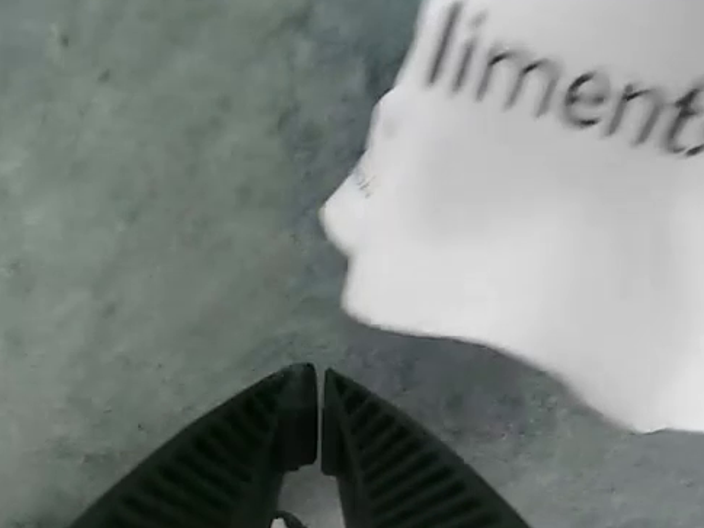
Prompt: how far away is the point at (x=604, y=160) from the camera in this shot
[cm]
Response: Roughly 16.0 cm.

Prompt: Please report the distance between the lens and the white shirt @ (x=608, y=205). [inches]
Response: 6.4 in, roughly.

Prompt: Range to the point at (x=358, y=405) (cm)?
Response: Looks like 12.3 cm.

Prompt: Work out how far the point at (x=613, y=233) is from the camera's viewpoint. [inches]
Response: Somewhere near 6.5 in.

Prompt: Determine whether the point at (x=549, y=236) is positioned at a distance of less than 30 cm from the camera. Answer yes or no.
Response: Yes

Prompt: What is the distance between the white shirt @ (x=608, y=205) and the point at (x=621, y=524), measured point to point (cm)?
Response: Straight line: 16.4 cm.

